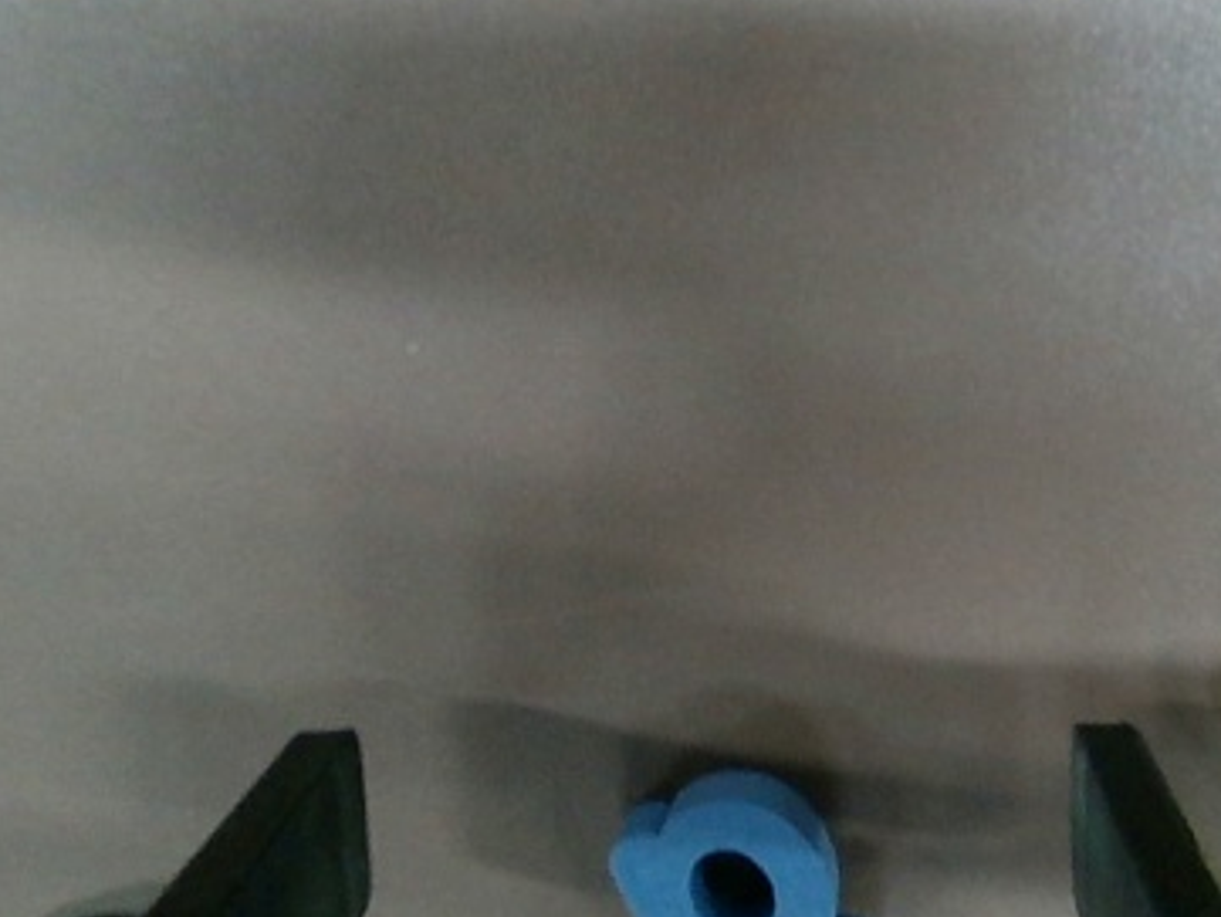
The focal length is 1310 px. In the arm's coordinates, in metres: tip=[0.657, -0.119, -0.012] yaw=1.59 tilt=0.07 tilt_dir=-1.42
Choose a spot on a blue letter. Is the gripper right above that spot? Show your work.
Blue letter: at (749, 908)
Going straight down, the gripper lands at: (718, 755)
Error right in the image ~ 0.004 m
Error up in the image ~ -0.014 m
Image right, in the arm's axes = (cos(yaw), sin(yaw)) = (cos(1.59), sin(1.59)) = (-0.019, 1.000)
Image up, in the arm's axes = (-sin(yaw), cos(yaw)) = (-1.000, -0.019)
Move = error right * image right + error up * image up = 0.004 * (-0.019, 1.000) + (-0.014) * (-1.000, -0.019) = (0.014, 0.004) m
Goal = tip + move = (0.657, -0.119) + (0.014, 0.004) = (0.671, -0.115) m
Length of the move = sqrt(0.014**2 + 0.004**2) = 0.015 m
Lined up (within 0.02 m)? 0.015 < 0.02, so yes
